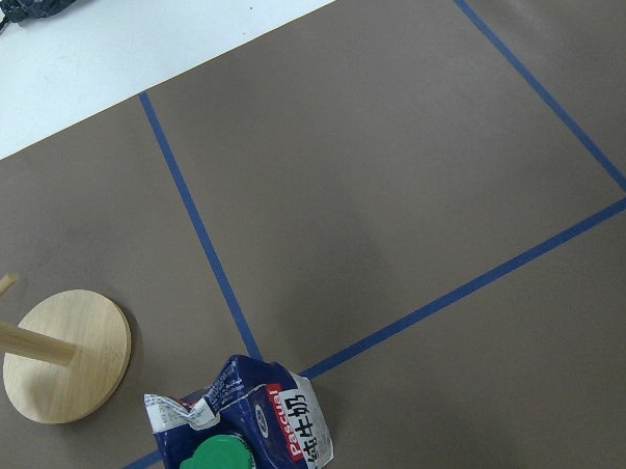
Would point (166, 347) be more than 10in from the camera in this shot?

yep

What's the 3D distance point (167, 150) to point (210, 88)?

3.7in

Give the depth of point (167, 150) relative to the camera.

22.1in

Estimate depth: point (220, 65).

23.6in

